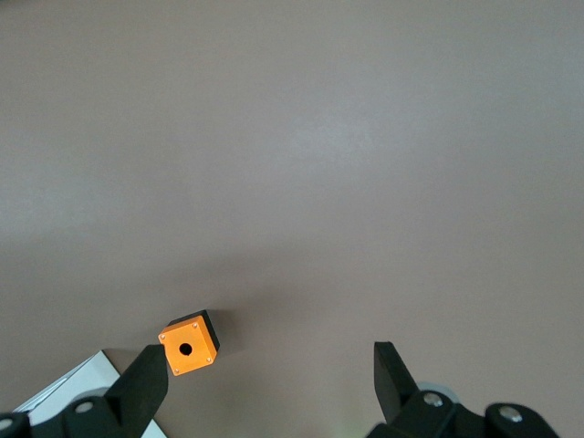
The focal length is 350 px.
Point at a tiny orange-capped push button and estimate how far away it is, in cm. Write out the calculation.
Position in the image: (189, 339)
Edge pixels: (180, 319), (199, 367)
Size in the image = sqrt((199 - 180)**2 + (367 - 319)**2) = 52 px
Physical size ~ 8.8 cm
Depth = focal length * physical size / size in the image = 350 * 8.8 / 52 = 59.2 cm
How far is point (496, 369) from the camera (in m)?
0.662
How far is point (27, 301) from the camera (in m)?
0.643
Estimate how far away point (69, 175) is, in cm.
62.2
